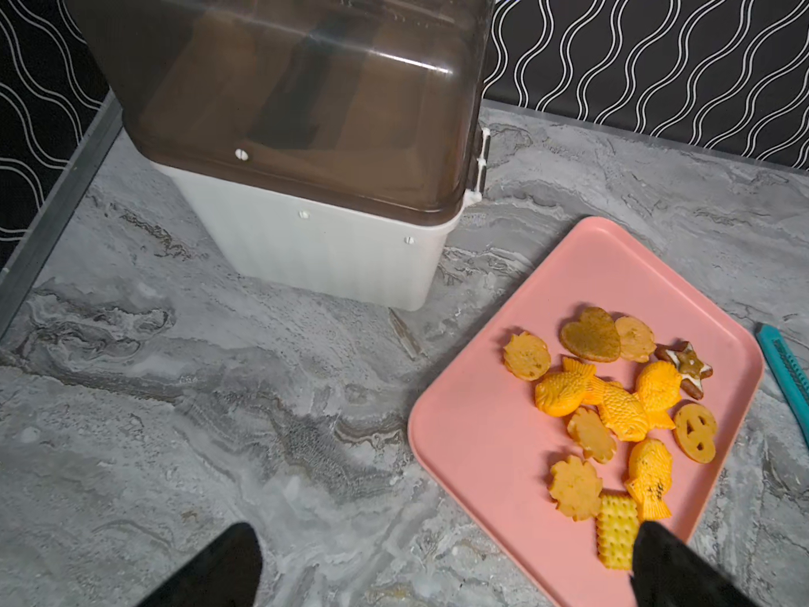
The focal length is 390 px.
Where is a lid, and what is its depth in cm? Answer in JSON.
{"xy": [320, 100], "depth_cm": 16.9}
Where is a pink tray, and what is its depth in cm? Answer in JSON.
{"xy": [485, 443], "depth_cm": 30.9}
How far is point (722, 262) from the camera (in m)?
0.440
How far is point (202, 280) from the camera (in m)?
0.324
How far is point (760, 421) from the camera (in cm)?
36.7
